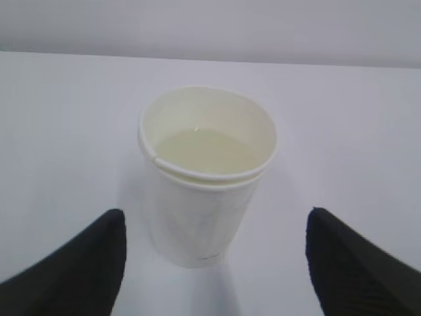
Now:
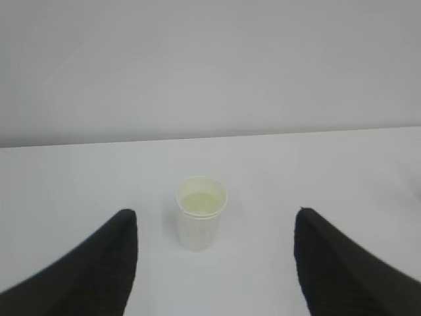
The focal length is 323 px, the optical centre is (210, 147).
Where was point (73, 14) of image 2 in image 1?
out of view
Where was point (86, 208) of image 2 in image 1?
out of view
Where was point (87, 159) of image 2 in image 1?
out of view
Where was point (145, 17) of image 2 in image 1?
out of view
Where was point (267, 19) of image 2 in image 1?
out of view
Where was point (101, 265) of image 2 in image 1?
on the gripper
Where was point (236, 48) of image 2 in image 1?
out of view
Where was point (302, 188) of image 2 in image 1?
[381, 153]
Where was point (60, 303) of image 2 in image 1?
on the gripper
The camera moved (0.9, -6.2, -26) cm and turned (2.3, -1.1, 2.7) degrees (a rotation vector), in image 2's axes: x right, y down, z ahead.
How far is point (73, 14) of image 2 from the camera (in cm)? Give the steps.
Same point in image 1: out of view, so can't triangulate
Estimated depth: about 51.3 cm
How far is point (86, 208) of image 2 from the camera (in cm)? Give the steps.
Same point in image 1: out of view, so can't triangulate
Estimated depth: about 49.9 cm
